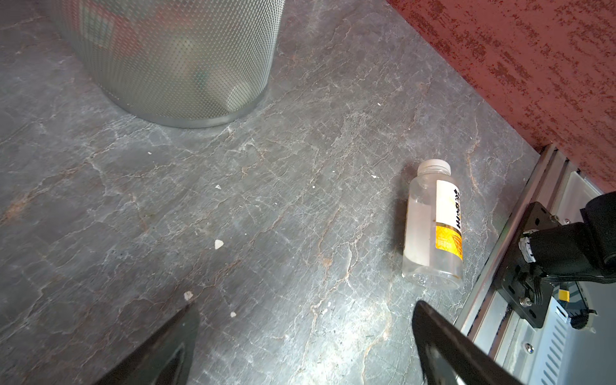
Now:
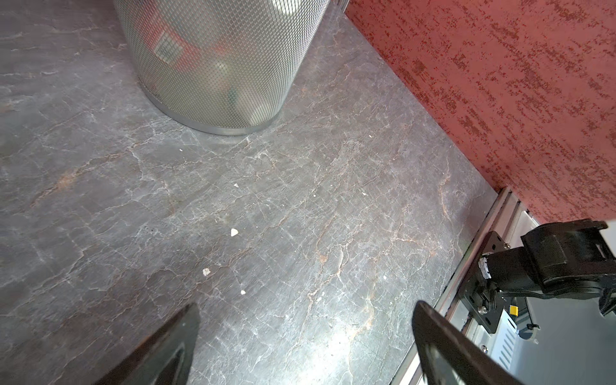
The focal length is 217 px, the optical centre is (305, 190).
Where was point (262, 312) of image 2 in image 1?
[258, 336]
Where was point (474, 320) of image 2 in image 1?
[514, 314]
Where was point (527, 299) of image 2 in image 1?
[581, 283]
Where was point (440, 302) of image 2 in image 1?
[473, 296]
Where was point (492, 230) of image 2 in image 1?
[534, 201]
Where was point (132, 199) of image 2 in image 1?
[95, 220]
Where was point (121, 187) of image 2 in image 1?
[82, 207]
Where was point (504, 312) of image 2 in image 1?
[553, 299]
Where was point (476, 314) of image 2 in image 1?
[517, 306]
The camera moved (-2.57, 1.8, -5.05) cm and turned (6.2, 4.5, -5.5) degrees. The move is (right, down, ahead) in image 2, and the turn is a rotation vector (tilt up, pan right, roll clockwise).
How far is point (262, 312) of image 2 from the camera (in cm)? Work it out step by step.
Same point in image 1: (258, 336)
Lens distortion: small, but non-square pixels can throw off triangulation
Depth ≈ 23.1 cm
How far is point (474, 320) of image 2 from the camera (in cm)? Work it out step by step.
Same point in image 1: (514, 314)
Lens distortion: small, but non-square pixels can throw off triangulation
Depth ≈ 33.4 cm
